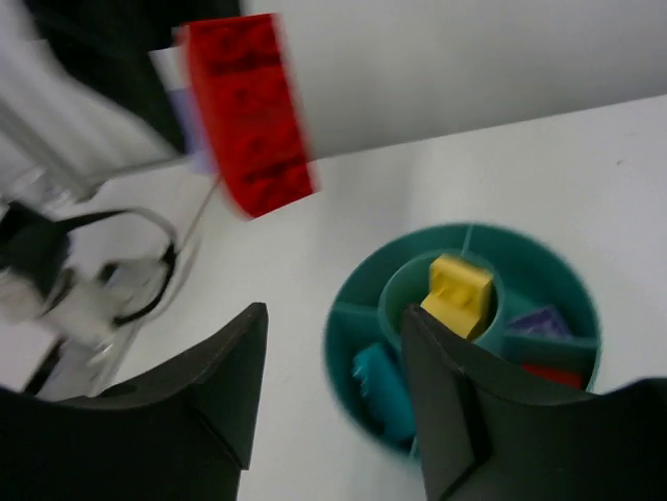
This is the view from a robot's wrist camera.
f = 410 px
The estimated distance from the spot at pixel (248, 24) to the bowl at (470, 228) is 179 mm.
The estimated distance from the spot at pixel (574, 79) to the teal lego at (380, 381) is 451 mm.
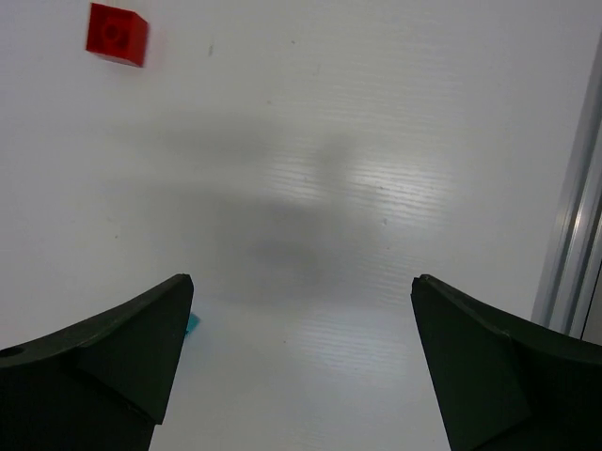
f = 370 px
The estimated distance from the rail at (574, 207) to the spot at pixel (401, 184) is 129 mm.
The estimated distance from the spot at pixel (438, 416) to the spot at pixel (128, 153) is 322 mm.
